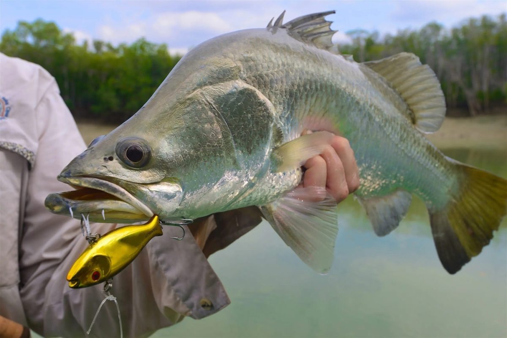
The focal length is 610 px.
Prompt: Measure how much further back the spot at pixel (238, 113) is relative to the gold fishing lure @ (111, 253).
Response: 11.3 centimeters

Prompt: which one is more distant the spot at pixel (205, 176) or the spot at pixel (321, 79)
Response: the spot at pixel (321, 79)

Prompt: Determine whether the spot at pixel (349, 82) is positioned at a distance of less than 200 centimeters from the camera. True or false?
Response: true

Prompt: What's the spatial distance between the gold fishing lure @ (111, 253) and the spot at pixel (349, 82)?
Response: 42.0 centimeters

